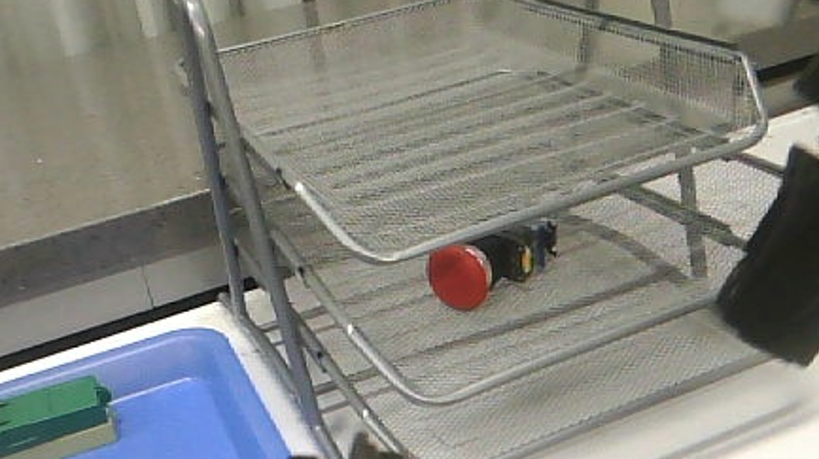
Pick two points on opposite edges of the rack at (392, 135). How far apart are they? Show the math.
Actual span ~ 35.4 cm
Edge pixels: (225, 256), (757, 138)
Span in the image = sqrt((757 - 225)**2 + (256 - 138)**2) = 545 px
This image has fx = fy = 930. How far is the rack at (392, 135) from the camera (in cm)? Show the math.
Depth = focal length * actual span / span in the image = 930 * 35.4 / 545 = 60.4 cm
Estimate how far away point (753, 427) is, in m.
0.523
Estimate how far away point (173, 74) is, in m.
1.067
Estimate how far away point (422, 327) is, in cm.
64.5
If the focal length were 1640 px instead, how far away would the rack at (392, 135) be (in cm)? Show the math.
Depth = focal length * actual span / span in the image = 1640 * 35.4 / 545 = 106.5 cm
